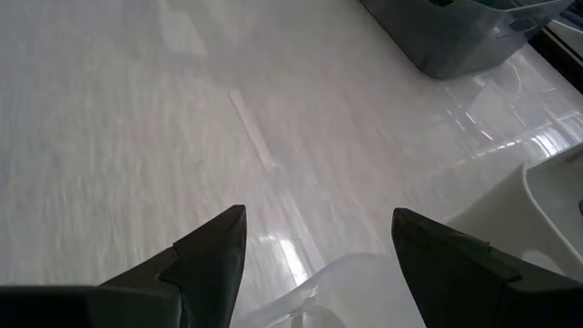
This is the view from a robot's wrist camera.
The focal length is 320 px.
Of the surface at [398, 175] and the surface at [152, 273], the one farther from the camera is the surface at [398, 175].
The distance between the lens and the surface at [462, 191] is 25.3 centimetres.
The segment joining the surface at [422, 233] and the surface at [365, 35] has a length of 29.5 centimetres.
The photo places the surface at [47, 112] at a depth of 22.9 centimetres.
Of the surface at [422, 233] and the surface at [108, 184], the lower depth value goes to the surface at [422, 233].
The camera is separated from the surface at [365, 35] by 33.7 centimetres.
